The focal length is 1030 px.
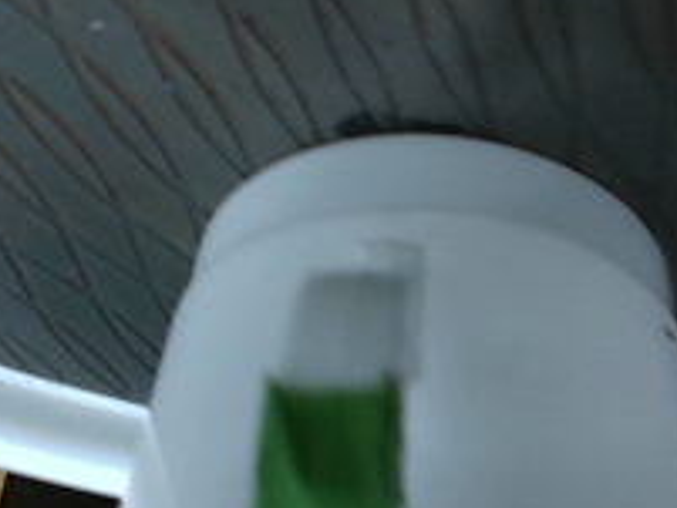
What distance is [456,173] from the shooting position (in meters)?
0.116

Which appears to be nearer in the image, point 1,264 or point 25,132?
point 25,132

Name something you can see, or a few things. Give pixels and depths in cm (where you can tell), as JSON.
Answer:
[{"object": "cup", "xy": [459, 344], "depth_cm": 10.3}, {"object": "dark mesh shelf", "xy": [89, 75]}]

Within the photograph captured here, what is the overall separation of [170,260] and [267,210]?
1.09 inches

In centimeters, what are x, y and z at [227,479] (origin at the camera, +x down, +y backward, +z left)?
(2.3, -10.2, 1.1)

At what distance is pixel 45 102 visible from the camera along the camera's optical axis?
0.402 ft

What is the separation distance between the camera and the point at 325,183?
119 millimetres

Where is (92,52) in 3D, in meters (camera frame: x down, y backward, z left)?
(-0.022, -0.115, 0.027)

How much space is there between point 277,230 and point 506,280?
27mm

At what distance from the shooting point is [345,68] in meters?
0.113

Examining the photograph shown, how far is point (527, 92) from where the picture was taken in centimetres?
11.3

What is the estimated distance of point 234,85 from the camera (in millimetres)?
117

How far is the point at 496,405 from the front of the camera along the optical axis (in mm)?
99

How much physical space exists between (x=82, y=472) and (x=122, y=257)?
50 millimetres

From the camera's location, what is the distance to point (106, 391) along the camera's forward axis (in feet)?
0.572

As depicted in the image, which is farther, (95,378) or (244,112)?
(95,378)

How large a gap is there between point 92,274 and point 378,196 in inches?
2.07
